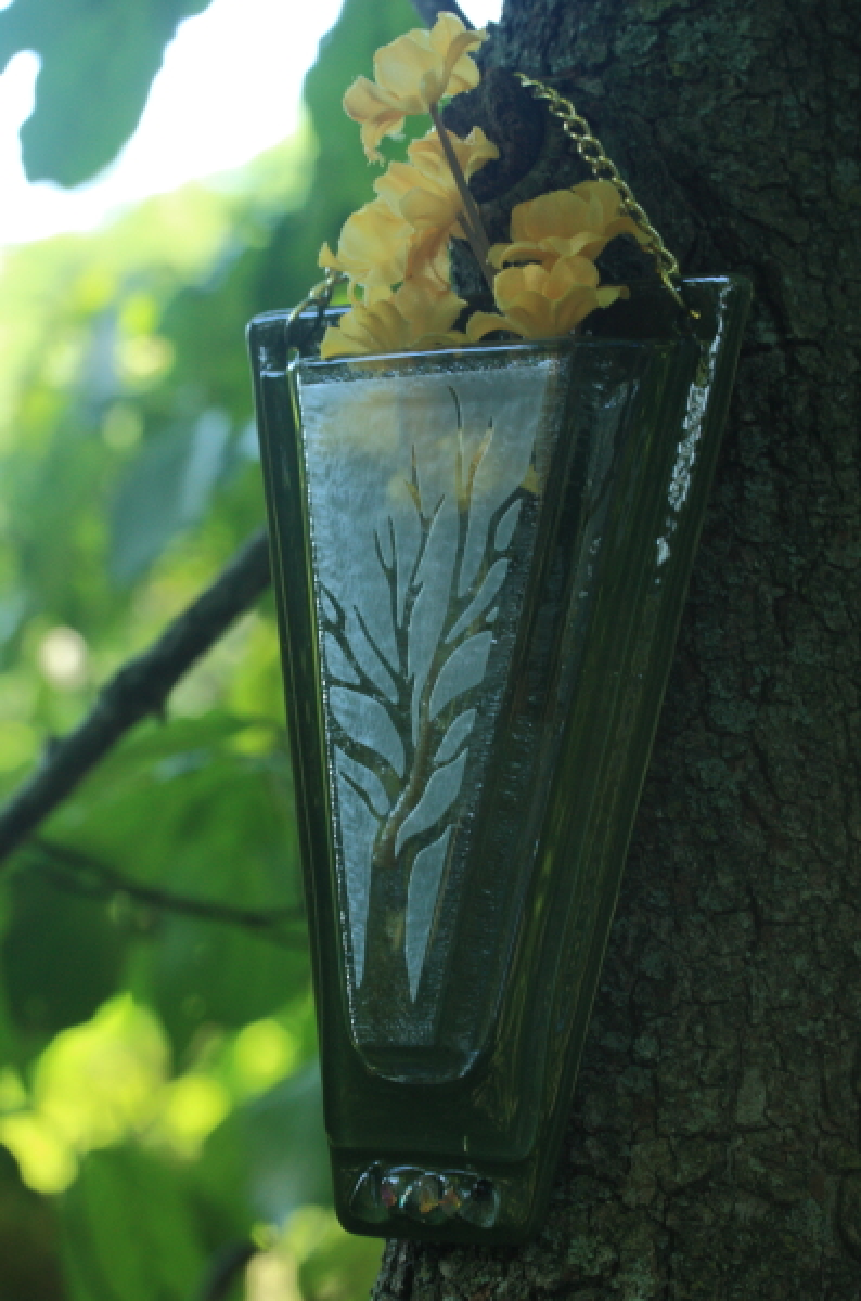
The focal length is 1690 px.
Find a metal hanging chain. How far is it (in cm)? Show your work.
Pixel: (610, 174)
Edge pixels: (521, 72), (688, 308)
Size in pixels = sqrt((688 - 521)**2 + (308 - 72)**2) = 289 px
Physical size ~ 5.9 cm
Depth = focal length * physical size / size in pixels = 1690 * 5.9 / 289 = 34.5 cm
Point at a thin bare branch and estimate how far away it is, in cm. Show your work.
Pixel: (150, 894)
Edge pixels: (33, 848), (302, 920)
Size in pixels = sqrt((302 - 33)**2 + (920 - 848)**2) = 278 px
Physical size ~ 9.9 cm
Depth = focal length * physical size / size in pixels = 1690 * 9.9 / 278 = 60.2 cm
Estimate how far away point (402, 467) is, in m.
0.345
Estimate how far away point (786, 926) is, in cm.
33.0
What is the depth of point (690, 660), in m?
0.342
